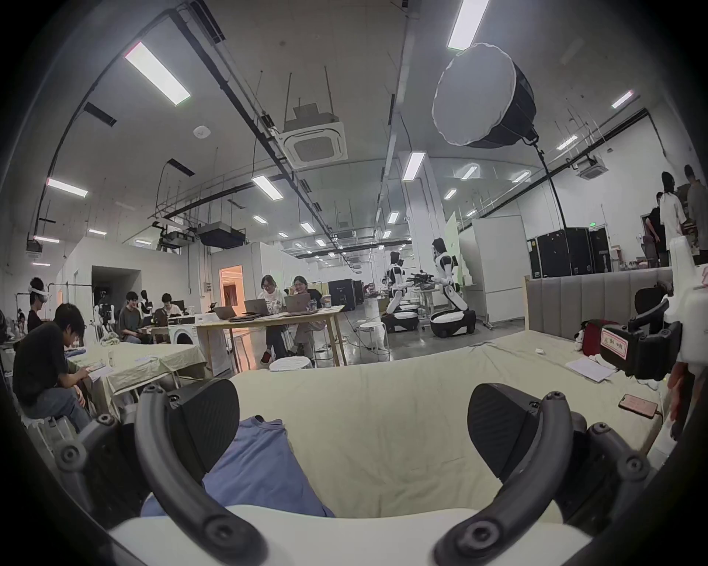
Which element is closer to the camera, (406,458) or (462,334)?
(406,458)

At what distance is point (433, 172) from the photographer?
6.330 meters

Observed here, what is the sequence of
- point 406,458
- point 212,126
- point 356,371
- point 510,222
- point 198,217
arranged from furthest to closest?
point 198,217 → point 212,126 → point 510,222 → point 356,371 → point 406,458

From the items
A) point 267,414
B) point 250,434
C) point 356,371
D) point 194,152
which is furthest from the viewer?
point 194,152

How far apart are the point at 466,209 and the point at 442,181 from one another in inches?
55.24

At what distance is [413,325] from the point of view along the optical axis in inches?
151.11

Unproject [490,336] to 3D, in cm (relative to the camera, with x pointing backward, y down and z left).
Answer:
(-248.0, 74.0, -189.6)

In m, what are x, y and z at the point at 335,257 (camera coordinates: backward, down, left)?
(-8.503, -1.075, 0.774)

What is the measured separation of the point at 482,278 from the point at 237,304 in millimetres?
7353

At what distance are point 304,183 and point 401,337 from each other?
6123mm

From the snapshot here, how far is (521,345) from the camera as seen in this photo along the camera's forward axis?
2.971 ft

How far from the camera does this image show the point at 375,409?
2.251ft

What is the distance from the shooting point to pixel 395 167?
6.373m

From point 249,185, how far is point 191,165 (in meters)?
2.651

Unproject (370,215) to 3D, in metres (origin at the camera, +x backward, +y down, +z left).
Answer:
(-8.474, -2.845, -0.656)

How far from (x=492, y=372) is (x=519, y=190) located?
8606 millimetres

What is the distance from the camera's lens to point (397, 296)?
3.992 meters

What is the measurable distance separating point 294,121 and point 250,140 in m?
2.638

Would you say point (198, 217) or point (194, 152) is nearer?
point (194, 152)

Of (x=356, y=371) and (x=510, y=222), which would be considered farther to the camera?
(x=510, y=222)

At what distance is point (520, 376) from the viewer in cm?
63.1

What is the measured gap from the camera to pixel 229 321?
2079 millimetres

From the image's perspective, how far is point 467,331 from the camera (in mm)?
2868
